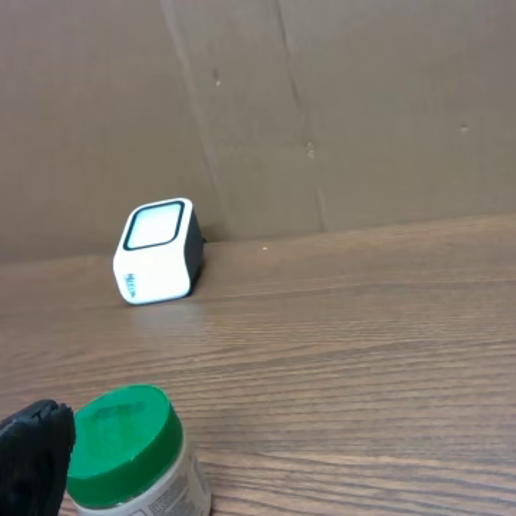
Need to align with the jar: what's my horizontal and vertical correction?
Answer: Left: 8.9 centimeters, then down: 12.9 centimeters.
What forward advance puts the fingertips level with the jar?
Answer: 9.5 centimeters.
